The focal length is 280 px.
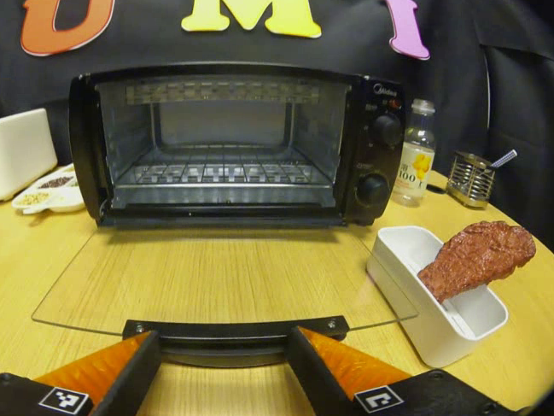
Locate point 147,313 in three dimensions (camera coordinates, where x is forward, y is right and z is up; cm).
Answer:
(17.1, -9.3, -8.9)

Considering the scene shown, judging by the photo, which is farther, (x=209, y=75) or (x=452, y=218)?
(x=452, y=218)

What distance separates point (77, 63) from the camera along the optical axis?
41.3cm

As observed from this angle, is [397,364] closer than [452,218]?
Yes

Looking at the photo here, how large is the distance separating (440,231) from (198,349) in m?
0.347

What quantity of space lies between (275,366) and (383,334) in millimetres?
92

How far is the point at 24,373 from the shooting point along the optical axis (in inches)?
3.39

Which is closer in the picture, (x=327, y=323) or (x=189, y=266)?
(x=327, y=323)

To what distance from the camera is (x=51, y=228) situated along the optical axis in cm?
25.6

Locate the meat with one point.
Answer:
[477,257]

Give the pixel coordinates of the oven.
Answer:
[230,143]

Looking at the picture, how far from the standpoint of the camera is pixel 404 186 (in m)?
0.388

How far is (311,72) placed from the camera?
0.214m

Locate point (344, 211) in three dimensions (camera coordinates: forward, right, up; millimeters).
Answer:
(292, 74, -4)

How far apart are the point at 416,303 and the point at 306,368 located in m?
0.111

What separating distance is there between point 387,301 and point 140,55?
65.8 centimetres

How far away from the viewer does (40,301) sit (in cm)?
15.4

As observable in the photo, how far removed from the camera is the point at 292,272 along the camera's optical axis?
0.795 feet

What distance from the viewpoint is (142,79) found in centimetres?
18.9
